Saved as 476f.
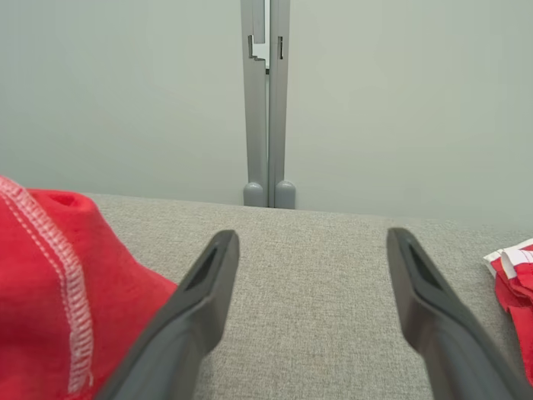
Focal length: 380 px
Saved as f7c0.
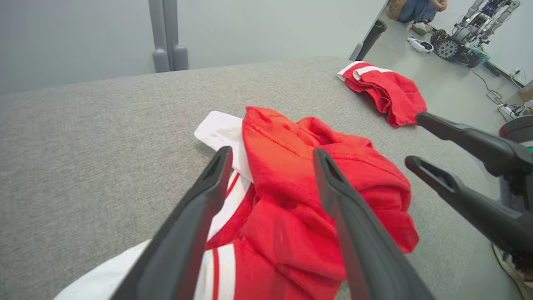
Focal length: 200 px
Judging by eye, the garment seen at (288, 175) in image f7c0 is 0.17 meters from the camera.
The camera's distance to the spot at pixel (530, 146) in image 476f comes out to 0.60 meters.
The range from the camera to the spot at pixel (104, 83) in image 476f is 0.67 meters.
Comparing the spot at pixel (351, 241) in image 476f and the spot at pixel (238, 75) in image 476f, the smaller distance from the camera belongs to the spot at pixel (351, 241) in image 476f.
